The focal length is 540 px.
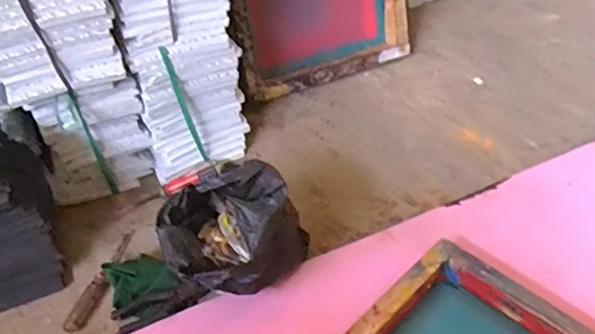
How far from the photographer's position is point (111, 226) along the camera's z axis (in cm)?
82.5

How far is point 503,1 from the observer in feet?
4.02

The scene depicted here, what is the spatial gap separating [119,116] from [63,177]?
0.422 feet

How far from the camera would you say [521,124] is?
0.95 metres

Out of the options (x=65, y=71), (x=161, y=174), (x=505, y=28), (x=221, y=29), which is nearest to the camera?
(x=65, y=71)

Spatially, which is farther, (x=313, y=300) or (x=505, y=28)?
(x=505, y=28)

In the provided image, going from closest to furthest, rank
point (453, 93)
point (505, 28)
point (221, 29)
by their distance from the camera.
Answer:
1. point (221, 29)
2. point (453, 93)
3. point (505, 28)

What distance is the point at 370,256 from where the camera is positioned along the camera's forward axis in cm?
75.1

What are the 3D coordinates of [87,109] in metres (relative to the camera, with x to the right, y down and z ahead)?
(-0.297, -0.081, 0.763)

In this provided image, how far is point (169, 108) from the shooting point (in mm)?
823

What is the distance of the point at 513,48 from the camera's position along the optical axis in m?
1.06

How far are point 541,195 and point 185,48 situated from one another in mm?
583

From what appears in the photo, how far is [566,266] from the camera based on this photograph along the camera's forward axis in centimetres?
74.6

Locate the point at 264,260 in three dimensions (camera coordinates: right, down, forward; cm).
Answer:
(-4.0, 11.5, 66.1)

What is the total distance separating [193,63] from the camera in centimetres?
80.4

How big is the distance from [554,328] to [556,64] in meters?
0.58

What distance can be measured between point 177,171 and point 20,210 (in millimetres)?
262

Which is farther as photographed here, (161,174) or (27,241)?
(161,174)

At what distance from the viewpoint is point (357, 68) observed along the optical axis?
3.487 ft

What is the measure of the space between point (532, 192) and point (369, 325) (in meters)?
0.36

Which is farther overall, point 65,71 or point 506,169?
point 506,169

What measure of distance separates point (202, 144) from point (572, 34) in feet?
2.59

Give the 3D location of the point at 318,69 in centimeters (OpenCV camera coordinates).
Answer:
(4.1, -18.9, 104.7)
